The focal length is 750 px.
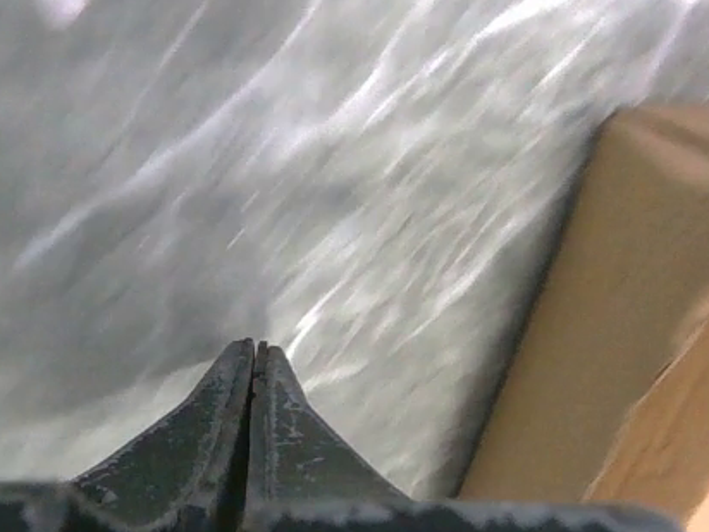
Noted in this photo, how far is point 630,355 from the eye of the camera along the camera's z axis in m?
0.18

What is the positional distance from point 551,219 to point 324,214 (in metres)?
0.08

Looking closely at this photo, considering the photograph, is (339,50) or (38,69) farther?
(339,50)

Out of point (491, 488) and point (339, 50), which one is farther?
point (491, 488)

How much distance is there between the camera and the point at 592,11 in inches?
6.62

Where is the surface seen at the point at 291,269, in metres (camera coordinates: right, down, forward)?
(-0.013, 0.001, 0.153)

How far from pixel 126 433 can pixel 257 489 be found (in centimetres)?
8.0

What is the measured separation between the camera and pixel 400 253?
0.561 feet

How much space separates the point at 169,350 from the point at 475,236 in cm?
8.1

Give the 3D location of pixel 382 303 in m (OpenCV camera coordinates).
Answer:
(0.006, 0.009, 0.176)

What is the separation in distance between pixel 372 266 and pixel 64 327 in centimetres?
6.9

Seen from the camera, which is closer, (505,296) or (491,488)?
(505,296)

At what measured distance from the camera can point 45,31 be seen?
0.329 ft

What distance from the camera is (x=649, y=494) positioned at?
0.643 ft

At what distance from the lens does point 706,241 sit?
16.3 centimetres

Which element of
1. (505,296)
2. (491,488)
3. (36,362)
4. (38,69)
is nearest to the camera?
(38,69)

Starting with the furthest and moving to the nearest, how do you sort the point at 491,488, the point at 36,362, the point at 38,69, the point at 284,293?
the point at 491,488 → the point at 284,293 → the point at 36,362 → the point at 38,69

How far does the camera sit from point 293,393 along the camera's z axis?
112mm

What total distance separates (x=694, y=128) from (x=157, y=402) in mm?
144

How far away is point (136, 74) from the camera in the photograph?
0.11m

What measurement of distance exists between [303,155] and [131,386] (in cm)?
5.6

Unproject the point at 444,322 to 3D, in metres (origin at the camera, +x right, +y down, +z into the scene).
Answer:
(0.023, 0.015, 0.197)

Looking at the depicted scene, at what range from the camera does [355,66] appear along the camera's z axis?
136 millimetres
